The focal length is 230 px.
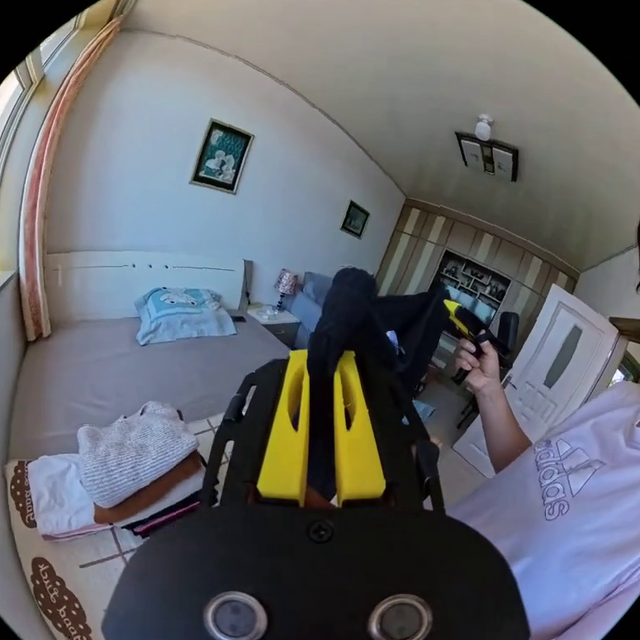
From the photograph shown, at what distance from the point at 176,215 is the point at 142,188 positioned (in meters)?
0.481

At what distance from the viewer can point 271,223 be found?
3.035 meters

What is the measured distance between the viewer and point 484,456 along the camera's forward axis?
90.48 inches

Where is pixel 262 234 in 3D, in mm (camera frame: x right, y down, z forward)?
(-766, -1175, 2992)

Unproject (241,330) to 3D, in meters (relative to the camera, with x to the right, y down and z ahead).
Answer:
(-0.873, 0.108, 2.492)

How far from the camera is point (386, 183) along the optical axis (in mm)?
4539

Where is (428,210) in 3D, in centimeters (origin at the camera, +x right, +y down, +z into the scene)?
(264.2, -273.9, 509.3)

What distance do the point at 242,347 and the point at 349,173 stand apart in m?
3.502

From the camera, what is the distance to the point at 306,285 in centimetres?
369.2

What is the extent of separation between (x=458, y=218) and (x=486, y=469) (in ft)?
16.856

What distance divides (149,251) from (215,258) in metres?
0.789

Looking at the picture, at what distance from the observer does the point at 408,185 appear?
4.617 metres

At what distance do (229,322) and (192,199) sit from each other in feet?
4.741

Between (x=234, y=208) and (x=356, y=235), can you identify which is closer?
(x=234, y=208)

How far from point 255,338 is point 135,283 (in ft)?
4.719

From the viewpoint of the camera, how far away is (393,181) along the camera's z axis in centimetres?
469.2

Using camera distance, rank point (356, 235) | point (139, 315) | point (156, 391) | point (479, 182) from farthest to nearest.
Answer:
point (356, 235) > point (479, 182) > point (139, 315) > point (156, 391)

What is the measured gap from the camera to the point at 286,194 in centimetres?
301.2

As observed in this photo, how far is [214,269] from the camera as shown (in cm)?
260.3

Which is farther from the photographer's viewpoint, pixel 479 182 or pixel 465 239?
pixel 465 239

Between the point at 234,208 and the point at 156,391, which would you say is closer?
the point at 156,391

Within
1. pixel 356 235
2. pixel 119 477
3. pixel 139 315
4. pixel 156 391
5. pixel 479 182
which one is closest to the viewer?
pixel 119 477

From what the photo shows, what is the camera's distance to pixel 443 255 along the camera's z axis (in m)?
4.962
